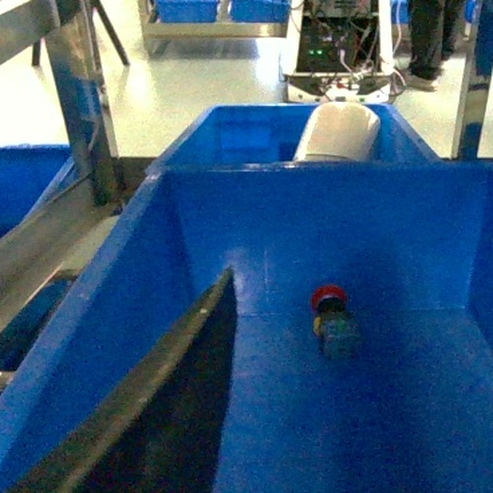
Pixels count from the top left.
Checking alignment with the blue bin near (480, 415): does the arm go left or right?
right

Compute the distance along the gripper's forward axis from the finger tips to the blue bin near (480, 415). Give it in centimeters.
22.2

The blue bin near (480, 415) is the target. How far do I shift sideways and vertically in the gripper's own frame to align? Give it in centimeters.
right: 12.4 / down: 34.2

